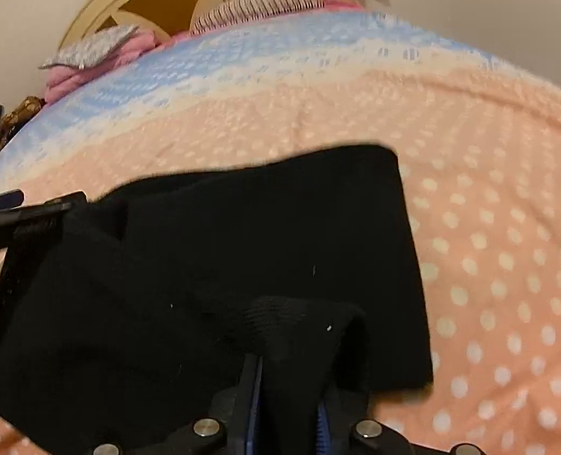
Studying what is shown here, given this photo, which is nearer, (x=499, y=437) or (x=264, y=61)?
(x=499, y=437)

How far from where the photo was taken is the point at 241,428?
7.0cm

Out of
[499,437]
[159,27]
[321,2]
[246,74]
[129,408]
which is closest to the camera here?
[499,437]

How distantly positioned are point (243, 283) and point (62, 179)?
0.377 m

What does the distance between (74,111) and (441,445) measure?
3.465 ft

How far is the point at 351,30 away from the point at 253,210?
0.758 meters

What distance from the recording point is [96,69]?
1187 mm

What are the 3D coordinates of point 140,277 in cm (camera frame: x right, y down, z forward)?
(-7.0, 2.3, 15.3)

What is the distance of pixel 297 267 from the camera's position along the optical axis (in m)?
0.151

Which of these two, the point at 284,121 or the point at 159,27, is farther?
the point at 159,27

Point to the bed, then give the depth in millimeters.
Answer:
(548, 284), 131 millimeters

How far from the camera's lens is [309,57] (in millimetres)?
537

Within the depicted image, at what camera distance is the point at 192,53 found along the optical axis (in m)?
0.855

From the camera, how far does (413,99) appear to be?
0.978 feet

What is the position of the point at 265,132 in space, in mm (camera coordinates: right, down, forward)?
(-12, -80, 269)

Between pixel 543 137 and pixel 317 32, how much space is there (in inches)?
27.43

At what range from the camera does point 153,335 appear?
5.43 inches

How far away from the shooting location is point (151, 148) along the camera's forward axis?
324 millimetres
